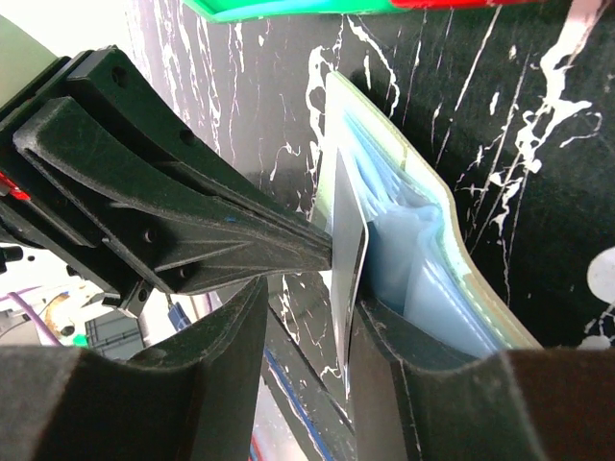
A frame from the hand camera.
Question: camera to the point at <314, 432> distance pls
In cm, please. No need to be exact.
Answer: 31 cm

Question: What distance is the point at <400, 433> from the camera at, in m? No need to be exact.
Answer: 0.06 m

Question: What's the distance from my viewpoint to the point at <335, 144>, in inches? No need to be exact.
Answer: 6 in

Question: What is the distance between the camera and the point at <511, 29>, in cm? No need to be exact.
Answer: 9 cm

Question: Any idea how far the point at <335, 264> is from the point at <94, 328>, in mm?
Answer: 2981 mm

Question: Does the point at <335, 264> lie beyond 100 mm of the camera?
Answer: yep

